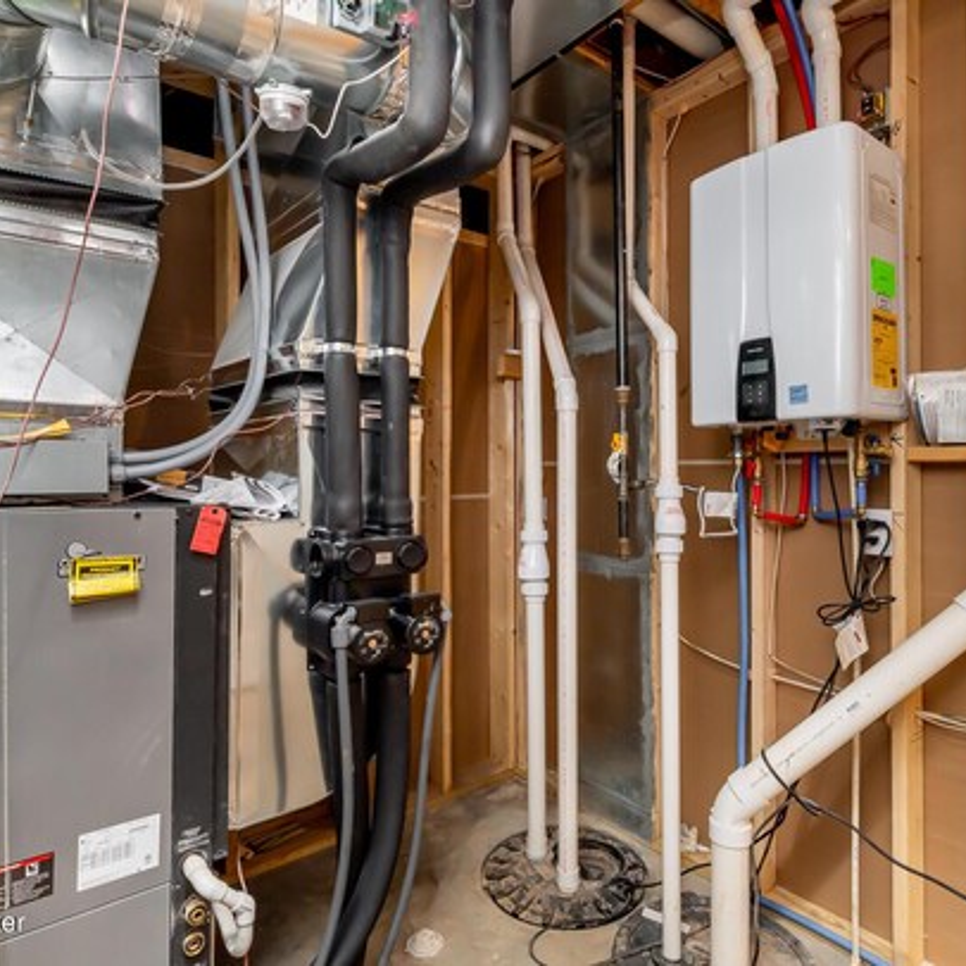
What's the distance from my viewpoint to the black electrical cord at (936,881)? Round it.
Estimated at 164 cm.

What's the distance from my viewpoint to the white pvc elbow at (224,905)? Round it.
Estimated at 141 cm.

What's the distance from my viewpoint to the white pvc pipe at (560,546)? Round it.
Estimated at 208 cm.

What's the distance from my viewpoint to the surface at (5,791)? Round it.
Estimated at 126 cm.

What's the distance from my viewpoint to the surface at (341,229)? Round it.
Estimated at 152 cm.

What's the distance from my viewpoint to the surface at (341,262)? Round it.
Estimated at 153 cm.

